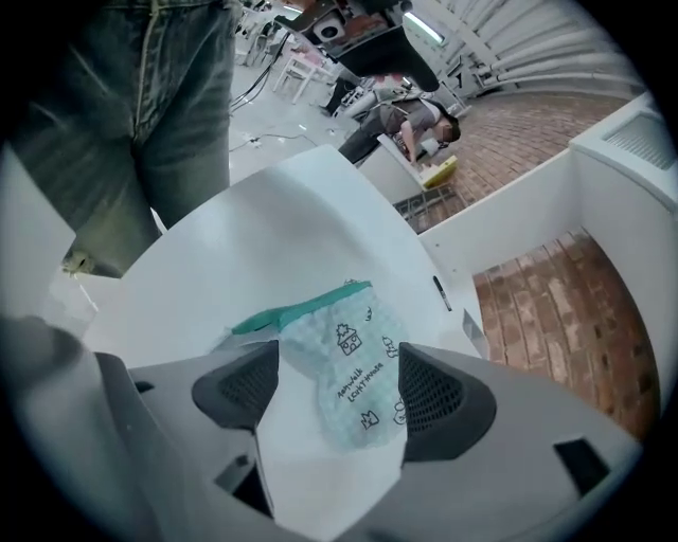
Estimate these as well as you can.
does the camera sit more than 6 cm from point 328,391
Yes
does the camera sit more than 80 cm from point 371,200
No
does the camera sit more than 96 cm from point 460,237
No
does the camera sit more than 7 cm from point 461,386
No
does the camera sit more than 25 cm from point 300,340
No
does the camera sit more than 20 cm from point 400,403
No
